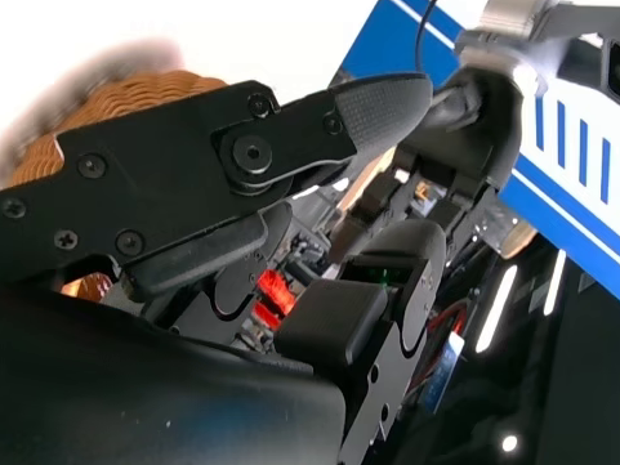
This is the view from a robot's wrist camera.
Depth comparison of the spot at pixel (x=518, y=58) and the spot at pixel (x=7, y=106): the farther is the spot at pixel (x=518, y=58).
Of the spot at pixel (x=579, y=255) and the spot at pixel (x=304, y=27), the camera is closer to the spot at pixel (x=304, y=27).
Of the spot at pixel (x=299, y=68) and the spot at pixel (x=556, y=102), the lower depth value goes to the spot at pixel (x=299, y=68).
